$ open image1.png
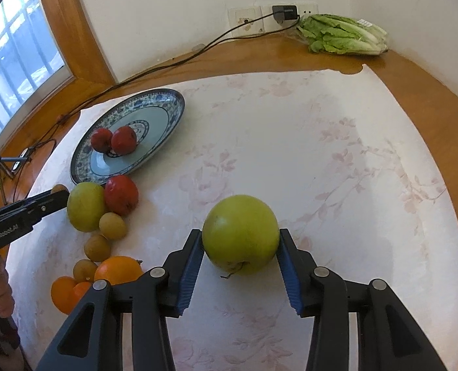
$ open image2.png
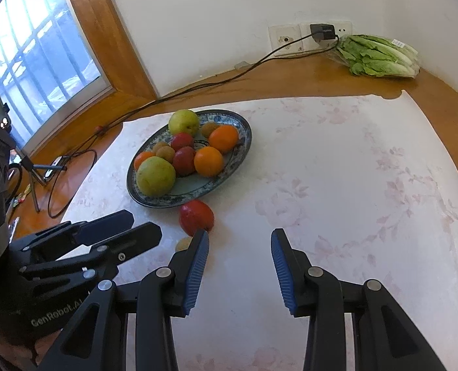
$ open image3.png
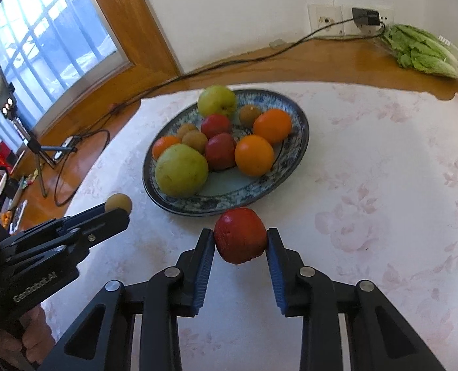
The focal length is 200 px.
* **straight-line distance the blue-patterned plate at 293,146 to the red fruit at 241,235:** 0.099 m.
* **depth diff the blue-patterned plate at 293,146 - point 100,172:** -0.106 m.
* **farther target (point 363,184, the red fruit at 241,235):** Point 363,184.
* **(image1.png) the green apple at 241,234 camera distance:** 0.093 m.
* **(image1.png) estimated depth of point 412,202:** 0.111 m.
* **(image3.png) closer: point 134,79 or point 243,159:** Point 243,159.
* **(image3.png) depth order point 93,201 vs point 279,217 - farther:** Point 93,201.
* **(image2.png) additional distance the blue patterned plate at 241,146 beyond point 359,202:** 0.078 m.
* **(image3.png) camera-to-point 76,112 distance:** 0.442 m.
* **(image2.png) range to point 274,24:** 0.384 m.
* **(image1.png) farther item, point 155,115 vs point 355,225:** Point 155,115.
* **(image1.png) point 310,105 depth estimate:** 0.200 m.
